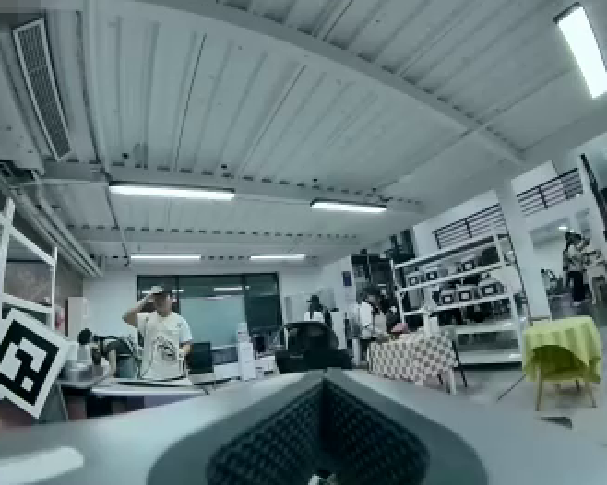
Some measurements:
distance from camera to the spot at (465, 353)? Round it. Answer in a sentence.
From the lens, the spot at (465, 353) is about 3.7 meters away.

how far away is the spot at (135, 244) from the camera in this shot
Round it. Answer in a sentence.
Measured from the camera, the spot at (135, 244) is 4.5 meters away.

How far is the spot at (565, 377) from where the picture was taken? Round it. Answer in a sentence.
The range from the camera to the spot at (565, 377) is 1.6 meters.

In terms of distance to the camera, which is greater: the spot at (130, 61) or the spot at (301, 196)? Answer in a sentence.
Between the spot at (130, 61) and the spot at (301, 196), the more distant from the lens is the spot at (301, 196).

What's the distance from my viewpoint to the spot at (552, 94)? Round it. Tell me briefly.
The spot at (552, 94) sits 2.0 meters from the camera.

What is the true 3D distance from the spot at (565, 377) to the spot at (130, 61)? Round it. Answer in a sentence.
The direct distance between the spot at (565, 377) and the spot at (130, 61) works out to 4.1 meters.

